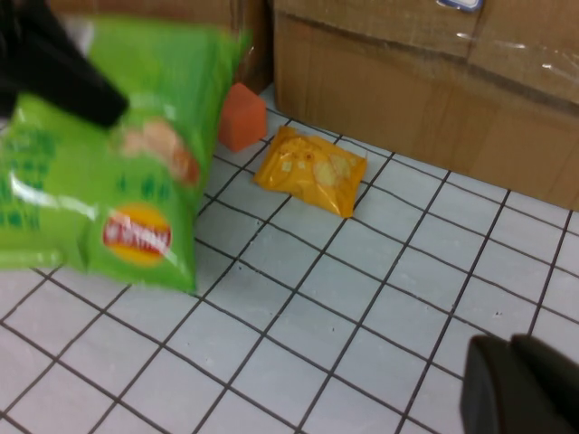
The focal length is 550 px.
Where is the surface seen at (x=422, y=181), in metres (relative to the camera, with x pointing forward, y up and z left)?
(0.435, 0.038, -0.106)

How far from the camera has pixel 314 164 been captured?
0.400 metres

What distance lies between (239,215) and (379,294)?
0.382ft

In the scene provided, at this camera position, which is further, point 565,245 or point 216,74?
point 565,245

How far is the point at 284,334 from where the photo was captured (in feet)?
1.125

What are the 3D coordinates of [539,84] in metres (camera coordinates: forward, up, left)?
(0.349, 0.091, -0.158)

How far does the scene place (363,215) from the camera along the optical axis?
0.409 metres

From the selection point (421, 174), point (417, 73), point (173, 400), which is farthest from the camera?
point (421, 174)

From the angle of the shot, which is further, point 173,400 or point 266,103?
point 266,103

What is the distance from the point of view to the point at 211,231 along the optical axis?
1.286ft

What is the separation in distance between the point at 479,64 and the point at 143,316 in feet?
0.881

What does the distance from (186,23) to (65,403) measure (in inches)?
11.07

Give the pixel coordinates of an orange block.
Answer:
(242, 118)

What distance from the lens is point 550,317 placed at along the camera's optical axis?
36.1cm

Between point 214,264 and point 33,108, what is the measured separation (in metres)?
0.149

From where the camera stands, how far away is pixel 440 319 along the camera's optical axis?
0.356 m

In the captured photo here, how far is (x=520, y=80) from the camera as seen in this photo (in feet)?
1.156

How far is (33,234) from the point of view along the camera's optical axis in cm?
26.1
